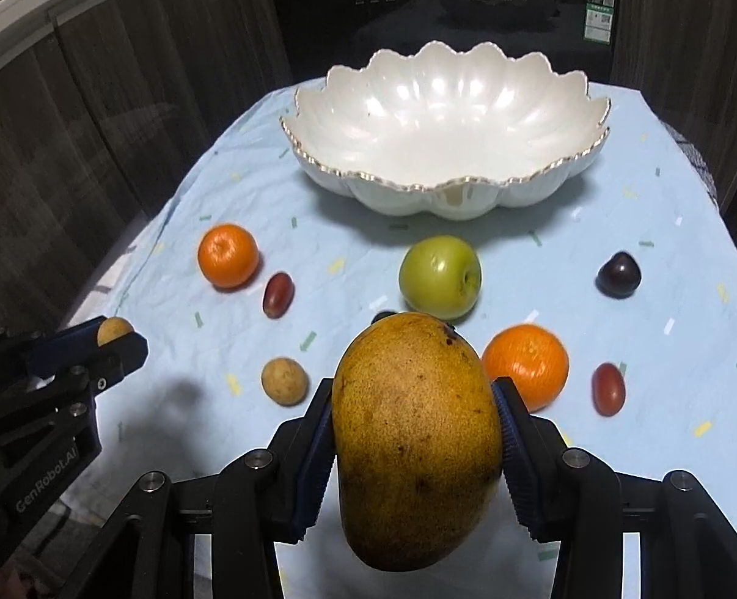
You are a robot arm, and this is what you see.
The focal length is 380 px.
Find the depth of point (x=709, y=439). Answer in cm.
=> 13.4 cm.
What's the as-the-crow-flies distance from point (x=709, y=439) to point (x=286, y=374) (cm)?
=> 24.4 cm.
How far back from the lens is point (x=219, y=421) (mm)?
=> 209 mm.
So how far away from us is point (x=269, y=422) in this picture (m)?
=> 0.204 m.
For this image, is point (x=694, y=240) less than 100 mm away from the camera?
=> No.
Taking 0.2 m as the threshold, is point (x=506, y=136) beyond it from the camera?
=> Yes.
